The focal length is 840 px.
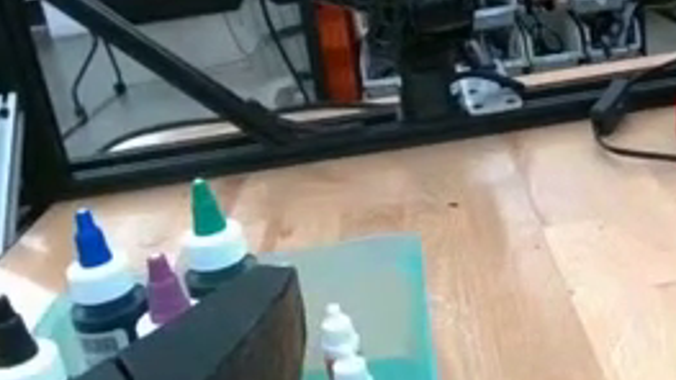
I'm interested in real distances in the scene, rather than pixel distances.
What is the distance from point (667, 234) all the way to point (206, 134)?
1.526ft

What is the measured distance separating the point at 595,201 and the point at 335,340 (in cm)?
25.1

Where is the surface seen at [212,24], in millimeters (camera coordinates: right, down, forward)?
(-585, -789, 3975)

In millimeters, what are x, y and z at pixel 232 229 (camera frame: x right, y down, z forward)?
(-47, 18, 393)

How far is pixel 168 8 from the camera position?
3.902 metres

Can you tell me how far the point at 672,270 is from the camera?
1.511ft

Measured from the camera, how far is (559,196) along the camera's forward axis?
22.85 inches

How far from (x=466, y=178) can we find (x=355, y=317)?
23.8 cm

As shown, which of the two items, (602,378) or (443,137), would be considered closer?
(602,378)

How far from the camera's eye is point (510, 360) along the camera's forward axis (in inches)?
16.37

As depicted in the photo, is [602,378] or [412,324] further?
[412,324]

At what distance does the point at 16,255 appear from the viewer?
67.6 cm

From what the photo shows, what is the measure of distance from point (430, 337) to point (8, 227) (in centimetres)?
42.0

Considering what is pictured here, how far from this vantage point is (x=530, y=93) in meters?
0.746

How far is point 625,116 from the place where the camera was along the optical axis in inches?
27.44

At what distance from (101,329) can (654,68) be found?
566 mm

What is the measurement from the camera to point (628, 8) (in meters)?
2.143

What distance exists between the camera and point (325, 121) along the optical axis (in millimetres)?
796

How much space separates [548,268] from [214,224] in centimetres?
21.2

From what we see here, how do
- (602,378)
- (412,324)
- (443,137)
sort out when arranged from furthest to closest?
(443,137) → (412,324) → (602,378)

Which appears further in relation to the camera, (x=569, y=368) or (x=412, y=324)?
(x=412, y=324)

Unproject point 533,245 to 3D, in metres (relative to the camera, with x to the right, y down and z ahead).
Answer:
(0.126, 0.035, 0.523)

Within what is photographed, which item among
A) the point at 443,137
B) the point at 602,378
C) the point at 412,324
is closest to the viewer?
the point at 602,378
